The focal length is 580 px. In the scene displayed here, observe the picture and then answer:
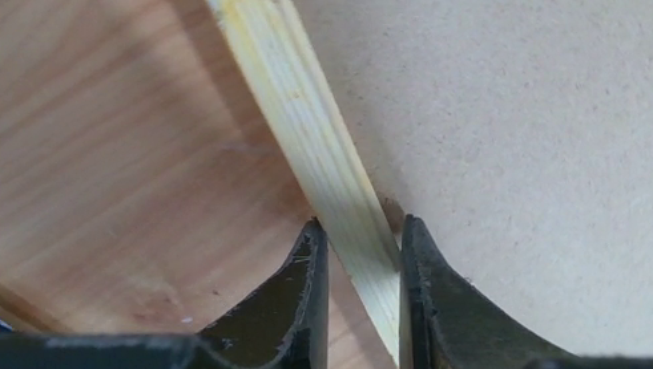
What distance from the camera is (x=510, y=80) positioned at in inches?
5.81

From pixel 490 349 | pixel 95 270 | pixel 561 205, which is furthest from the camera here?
pixel 561 205

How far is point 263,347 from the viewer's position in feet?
0.237

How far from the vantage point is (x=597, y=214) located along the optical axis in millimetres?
182

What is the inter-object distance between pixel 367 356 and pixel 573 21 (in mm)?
119

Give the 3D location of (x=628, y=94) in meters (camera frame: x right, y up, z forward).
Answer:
(0.089, 0.026, 0.161)

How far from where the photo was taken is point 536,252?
18.2 cm

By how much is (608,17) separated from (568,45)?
1.3 cm

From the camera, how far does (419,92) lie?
14.3 cm

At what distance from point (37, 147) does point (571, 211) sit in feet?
0.491

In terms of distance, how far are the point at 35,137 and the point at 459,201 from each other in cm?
10.8

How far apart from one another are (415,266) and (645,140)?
11.1cm

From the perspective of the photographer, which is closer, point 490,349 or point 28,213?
point 490,349

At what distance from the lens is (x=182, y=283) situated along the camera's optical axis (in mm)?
155

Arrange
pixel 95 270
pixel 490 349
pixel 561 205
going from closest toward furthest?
pixel 490 349 → pixel 95 270 → pixel 561 205

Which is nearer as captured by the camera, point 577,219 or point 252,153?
point 252,153

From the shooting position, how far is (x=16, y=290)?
0.144m

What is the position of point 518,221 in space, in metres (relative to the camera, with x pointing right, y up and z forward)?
(0.059, -0.011, 0.173)

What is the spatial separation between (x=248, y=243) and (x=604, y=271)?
12.7 centimetres

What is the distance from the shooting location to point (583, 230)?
184 millimetres

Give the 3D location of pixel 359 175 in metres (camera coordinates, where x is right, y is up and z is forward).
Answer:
(0.009, 0.002, 0.145)

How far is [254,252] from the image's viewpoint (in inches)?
6.16
